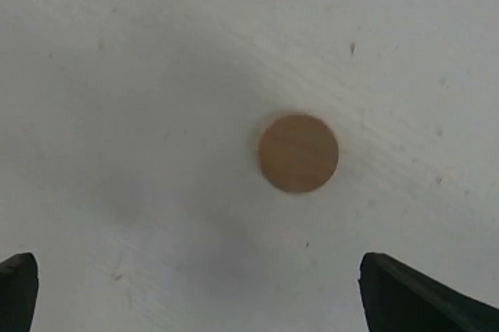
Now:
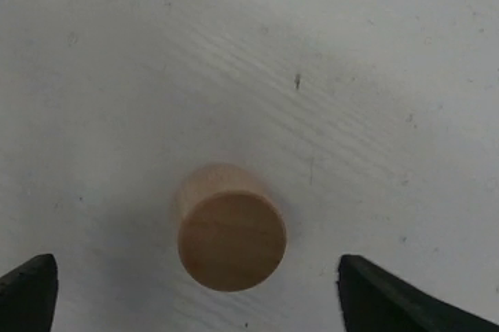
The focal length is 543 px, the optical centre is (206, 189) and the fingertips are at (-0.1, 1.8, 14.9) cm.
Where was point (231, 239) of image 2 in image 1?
[296, 151]
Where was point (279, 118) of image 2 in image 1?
[337, 76]
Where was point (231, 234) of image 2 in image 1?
[296, 147]
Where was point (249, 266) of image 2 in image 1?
[311, 173]
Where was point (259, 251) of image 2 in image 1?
[318, 162]
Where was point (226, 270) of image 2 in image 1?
[293, 176]
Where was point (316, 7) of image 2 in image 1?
out of view
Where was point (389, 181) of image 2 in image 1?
[426, 131]
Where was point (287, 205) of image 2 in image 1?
[342, 143]
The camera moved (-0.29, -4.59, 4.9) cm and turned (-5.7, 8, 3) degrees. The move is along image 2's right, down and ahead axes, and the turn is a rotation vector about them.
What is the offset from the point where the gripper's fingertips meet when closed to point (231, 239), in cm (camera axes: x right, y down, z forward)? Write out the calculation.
Same point in image 1: (296, 151)
Lens distortion: small
With the camera's turn undone = (296, 151) rotated by (5.7, -8, -3) degrees = (216, 94)
Shift in y = 94 - 239 = -145 px
Pixels from centre = 94 - 189 = -95 px
Depth = (focal length · move down - pixels from centre · move ahead) / shift = (543 · (-4.59) - (-95) · 4.9) / (-145) = (-2492.37 - (-465.5)) / (-145) = -2026.87 / (-145) = 14.0 cm
Right of the camera = (x - centre x) · depth / focal length = (231 - 206) · 14.0 / 543 = 0.6 cm
Down from the camera = (y - centre y) · depth / focal length = (239 - 189) · 14.0 / 543 = 1.3 cm
From the fingertips = (right, down, depth) - fingertips = (0.6, 1.3, 14.0) - (-0.1, 1.8, 14.9) = (0.7, -0.5, -0.9) cm
Would the fingertips close on that exact spot? maybe
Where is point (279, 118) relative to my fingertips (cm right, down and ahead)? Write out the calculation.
Same point in image 1: (337, 76)
Lens distortion: small
With the camera's turn undone = (337, 76) rotated by (5.7, -8, -3) degrees = (254, 17)
Shift in y = 17 - 118 = -101 px
Pixels from centre = 17 - 189 = -172 px
Depth = (focal length · move down - pixels from centre · move ahead) / shift = (543 · (-4.59) - (-172) · 4.9) / (-101) = (-2492.37 - (-842.8)) / (-101) = -1649.57 / (-101) = 16.3 cm
Right of the camera = (x - centre x) · depth / focal length = (279 - 206) · 16.3 / 543 = 2.2 cm
Down from the camera = (y - centre y) · depth / focal length = (118 - 189) · 16.3 / 543 = -2.1 cm
From the fingertips = (right, down, depth) - fingertips = (2.2, -2.1, 16.3) - (-0.1, 1.8, 14.9) = (2.3, -3.9, 1.4) cm
Would the fingertips close on that exact spot? no
